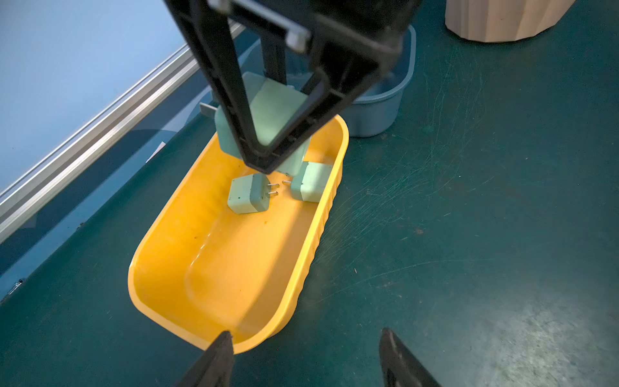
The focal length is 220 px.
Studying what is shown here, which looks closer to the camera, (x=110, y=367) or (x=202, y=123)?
(x=110, y=367)

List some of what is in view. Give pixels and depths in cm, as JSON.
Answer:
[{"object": "blue bin", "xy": [378, 110], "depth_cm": 24.6}]

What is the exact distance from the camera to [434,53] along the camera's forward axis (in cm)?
33.1

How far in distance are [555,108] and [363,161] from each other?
0.732 feet

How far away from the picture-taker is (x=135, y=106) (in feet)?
1.01

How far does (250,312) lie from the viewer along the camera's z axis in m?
0.21

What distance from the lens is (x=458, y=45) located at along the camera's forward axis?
1.079 feet

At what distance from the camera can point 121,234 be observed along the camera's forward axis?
29.9 cm

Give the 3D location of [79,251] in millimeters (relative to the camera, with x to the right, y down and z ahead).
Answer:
(-316, 60, 301)

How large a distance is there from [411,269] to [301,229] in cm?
11.5

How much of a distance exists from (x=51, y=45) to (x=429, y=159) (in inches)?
18.30

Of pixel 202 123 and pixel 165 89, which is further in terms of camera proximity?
pixel 202 123

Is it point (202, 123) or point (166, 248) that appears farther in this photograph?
point (202, 123)

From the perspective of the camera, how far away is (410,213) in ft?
0.75

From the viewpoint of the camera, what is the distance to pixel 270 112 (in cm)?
12.6

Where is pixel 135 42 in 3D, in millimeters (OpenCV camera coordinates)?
(-248, -222, 315)

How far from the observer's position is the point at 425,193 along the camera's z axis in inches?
9.23

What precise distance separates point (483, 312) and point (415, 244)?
0.07 m
